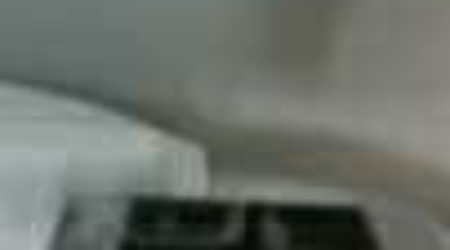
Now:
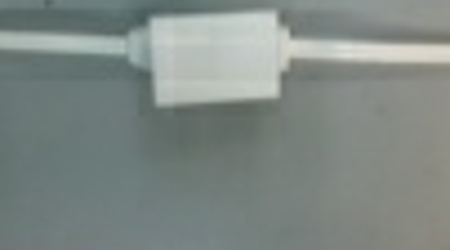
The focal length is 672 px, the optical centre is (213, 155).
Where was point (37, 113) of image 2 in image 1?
out of view
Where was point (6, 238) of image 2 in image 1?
out of view
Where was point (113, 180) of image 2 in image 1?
out of view
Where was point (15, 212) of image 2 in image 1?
out of view
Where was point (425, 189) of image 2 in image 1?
out of view
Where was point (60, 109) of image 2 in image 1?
out of view
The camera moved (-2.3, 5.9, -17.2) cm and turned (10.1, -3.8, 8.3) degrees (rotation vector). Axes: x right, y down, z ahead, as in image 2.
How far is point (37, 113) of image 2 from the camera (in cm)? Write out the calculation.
In image 1: out of view, so can't triangulate
Estimated depth ≈ 27.0 cm
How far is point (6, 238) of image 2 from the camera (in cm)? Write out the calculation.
In image 1: out of view, so can't triangulate
Estimated depth ≈ 29.2 cm
